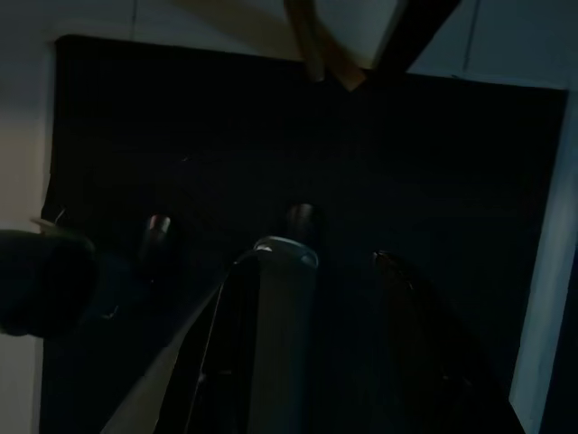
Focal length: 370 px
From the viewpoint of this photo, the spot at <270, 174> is 63.8cm away.
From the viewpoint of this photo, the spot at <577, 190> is 60.2cm away.
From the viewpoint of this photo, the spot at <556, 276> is 61.9cm away.
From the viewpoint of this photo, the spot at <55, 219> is 65.5cm away.
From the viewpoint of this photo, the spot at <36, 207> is 65.8cm away.
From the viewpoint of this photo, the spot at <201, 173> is 64.5cm away.
